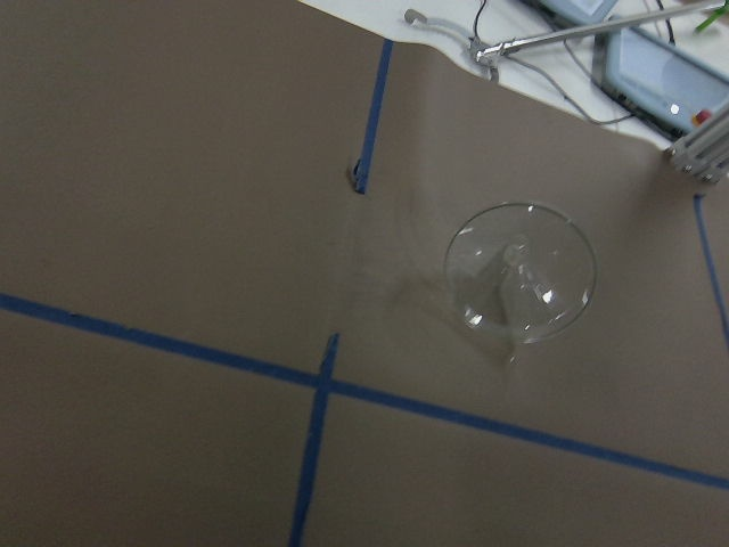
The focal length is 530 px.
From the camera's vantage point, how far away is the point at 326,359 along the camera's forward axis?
1.174 feet

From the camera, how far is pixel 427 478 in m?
0.343

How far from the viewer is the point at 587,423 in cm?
38.8

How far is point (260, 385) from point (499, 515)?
178 millimetres

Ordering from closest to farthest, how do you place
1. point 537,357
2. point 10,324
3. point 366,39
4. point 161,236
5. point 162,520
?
point 162,520 < point 10,324 < point 161,236 < point 537,357 < point 366,39

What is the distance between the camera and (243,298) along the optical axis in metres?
0.361

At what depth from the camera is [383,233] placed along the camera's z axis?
1.348 ft

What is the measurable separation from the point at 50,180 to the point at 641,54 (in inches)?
31.92

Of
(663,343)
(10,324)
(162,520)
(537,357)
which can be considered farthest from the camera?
(663,343)

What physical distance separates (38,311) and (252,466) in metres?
0.163

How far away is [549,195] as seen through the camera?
0.476 m

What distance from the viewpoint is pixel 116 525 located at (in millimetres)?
291

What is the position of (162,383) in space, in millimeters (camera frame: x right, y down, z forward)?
(-125, 66, 326)

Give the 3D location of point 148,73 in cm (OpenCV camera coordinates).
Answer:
(-17.1, -16.0, 41.7)

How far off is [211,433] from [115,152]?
0.214 m

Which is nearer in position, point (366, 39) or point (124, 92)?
point (124, 92)

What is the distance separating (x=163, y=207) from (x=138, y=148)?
5.3 cm

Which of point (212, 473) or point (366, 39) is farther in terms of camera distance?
point (366, 39)

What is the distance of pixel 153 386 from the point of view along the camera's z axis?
32.4 centimetres

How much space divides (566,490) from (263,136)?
0.344m

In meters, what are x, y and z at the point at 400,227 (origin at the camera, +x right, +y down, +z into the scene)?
(0.028, -0.038, 0.418)

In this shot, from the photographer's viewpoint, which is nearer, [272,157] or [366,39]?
[272,157]

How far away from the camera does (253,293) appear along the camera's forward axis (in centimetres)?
36.4
